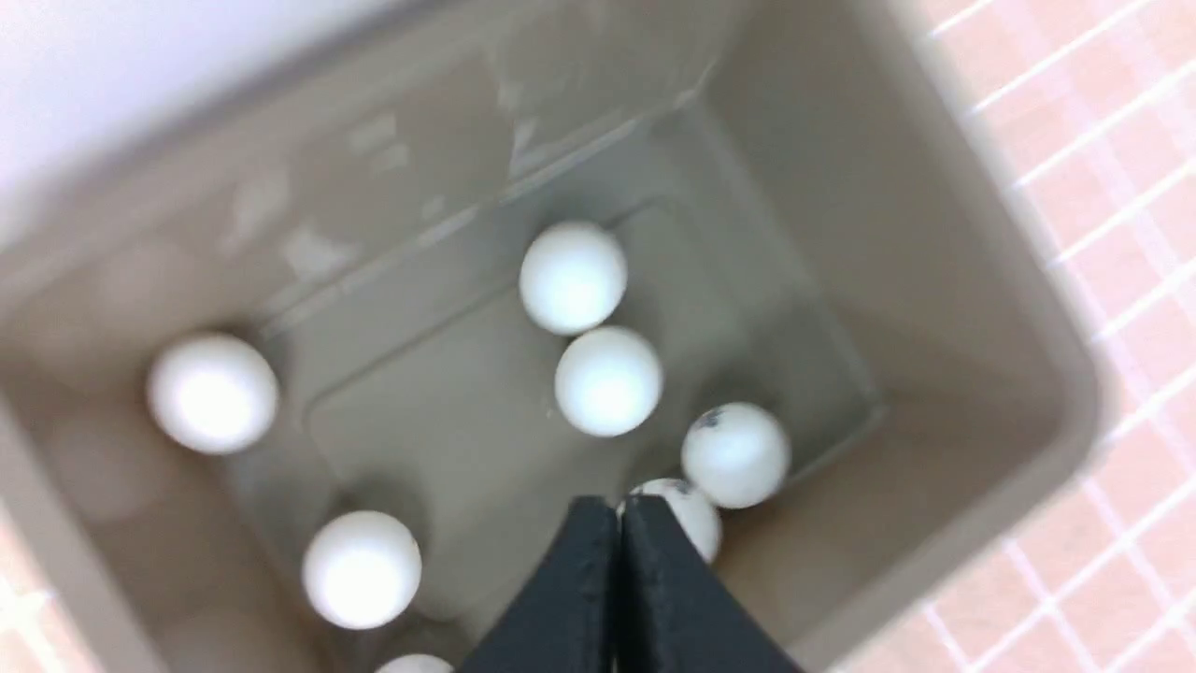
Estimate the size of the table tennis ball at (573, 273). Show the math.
Actual size ~ 4.3 cm
Opposite edges: (573, 221), (573, 334)
Apparent size = 334 - 221 = 113 px
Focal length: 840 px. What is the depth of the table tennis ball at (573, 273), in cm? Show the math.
Distance from the camera = focal length * actual size / apparent size = 840 * 4.3 / 113 = 32.0 cm
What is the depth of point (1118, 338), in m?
0.389
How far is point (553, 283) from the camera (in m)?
0.314
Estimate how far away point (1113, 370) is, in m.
0.386
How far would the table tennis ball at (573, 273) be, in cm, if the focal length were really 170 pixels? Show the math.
Distance from the camera = focal length * actual size / apparent size = 170 * 4.3 / 113 = 6.5 cm
